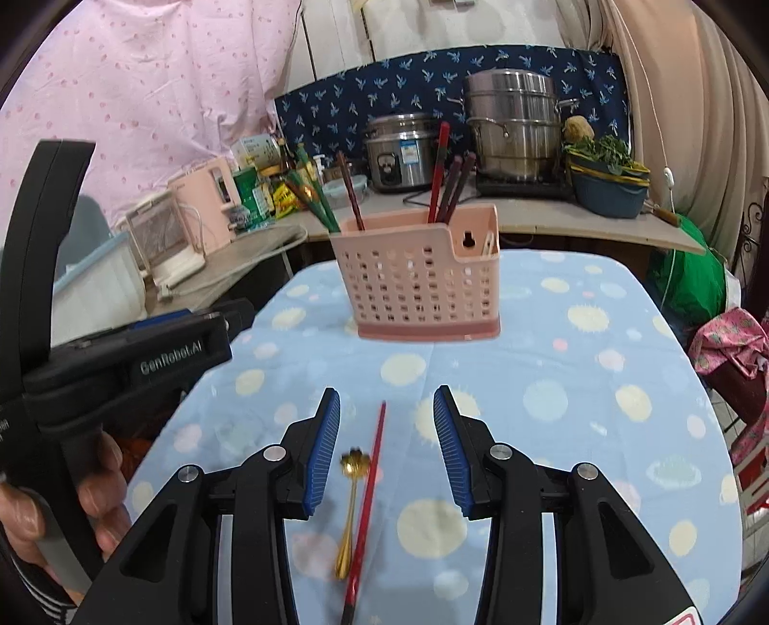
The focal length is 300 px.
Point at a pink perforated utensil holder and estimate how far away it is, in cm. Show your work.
Location: (417, 281)
Opposite edges: (343, 279), (498, 271)
Span in the image = √((498 - 343)² + (279 - 271)²) = 155 px
Physical span ≈ 17.9 cm
Distance = focal length × physical span / span in the image = 300 × 17.9 / 155 = 34.6 cm
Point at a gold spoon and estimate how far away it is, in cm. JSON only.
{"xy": [356, 463], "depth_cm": 24.0}
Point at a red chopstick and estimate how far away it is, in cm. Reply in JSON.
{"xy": [441, 140], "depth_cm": 22.4}
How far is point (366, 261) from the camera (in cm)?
32.4
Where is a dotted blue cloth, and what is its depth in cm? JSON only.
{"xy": [586, 374], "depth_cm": 26.5}
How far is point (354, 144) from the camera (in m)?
1.099
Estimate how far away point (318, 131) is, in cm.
108.5
